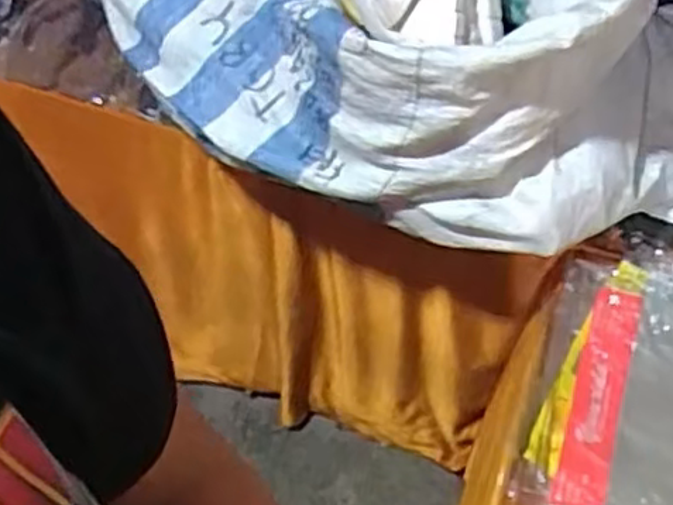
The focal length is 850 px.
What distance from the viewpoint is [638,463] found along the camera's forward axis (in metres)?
0.826

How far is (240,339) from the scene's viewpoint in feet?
4.944

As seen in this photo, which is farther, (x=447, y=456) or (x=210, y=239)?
(x=447, y=456)

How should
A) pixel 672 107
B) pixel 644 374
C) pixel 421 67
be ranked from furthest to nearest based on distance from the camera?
pixel 672 107 → pixel 644 374 → pixel 421 67

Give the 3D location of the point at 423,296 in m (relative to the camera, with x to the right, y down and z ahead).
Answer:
(0.126, 0.064, 1.214)

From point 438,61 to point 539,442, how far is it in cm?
39.0

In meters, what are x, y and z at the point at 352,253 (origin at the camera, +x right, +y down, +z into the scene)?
(0.022, 0.001, 1.204)

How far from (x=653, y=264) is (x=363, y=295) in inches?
17.31

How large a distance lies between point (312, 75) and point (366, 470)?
2.885 ft

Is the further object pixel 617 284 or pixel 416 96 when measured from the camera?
pixel 617 284

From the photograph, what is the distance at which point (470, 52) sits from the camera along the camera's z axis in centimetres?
75.8

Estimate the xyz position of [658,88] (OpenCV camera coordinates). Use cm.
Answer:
(42.7, -21.8, 108.6)

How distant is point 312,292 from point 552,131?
0.575m

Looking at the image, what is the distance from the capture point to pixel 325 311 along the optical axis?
1.351 m

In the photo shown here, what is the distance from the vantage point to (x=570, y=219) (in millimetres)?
889

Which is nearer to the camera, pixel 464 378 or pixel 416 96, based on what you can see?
pixel 416 96

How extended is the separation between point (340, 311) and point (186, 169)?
0.321 metres

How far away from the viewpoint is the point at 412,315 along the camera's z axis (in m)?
1.258

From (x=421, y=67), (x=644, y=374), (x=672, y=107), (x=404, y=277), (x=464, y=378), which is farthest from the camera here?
(x=464, y=378)

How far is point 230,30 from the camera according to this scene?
958 millimetres

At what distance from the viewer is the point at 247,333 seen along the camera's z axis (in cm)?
148.9

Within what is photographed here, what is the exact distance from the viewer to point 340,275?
4.128 feet

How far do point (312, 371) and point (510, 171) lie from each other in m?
0.721
